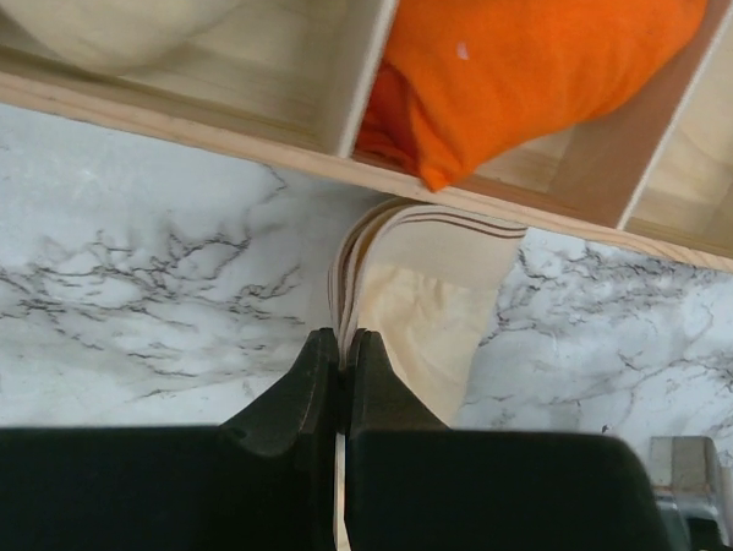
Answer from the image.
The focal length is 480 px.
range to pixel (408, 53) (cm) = 13
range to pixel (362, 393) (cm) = 9
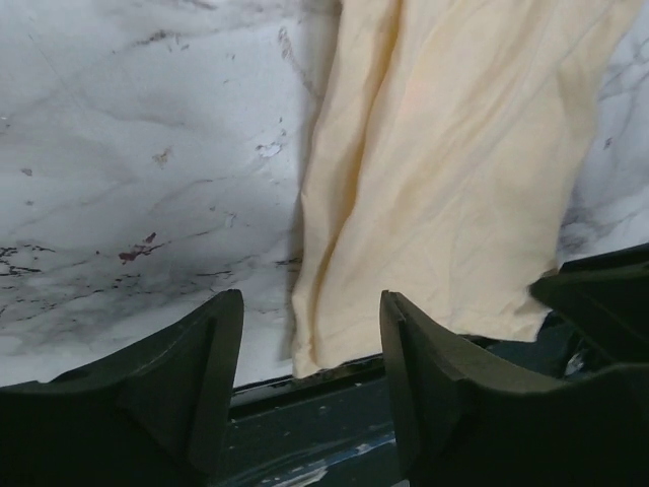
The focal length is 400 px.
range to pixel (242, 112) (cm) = 14
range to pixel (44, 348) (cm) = 14
